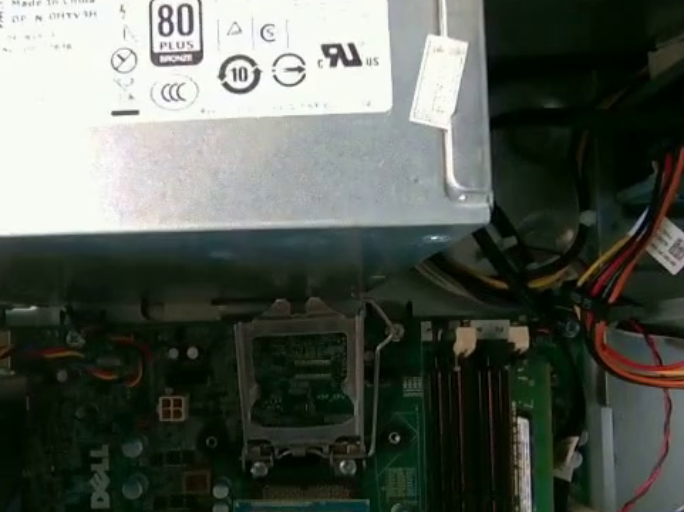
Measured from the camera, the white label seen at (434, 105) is 9.3 centimeters away.
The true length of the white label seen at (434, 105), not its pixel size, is 1.5 centimeters.
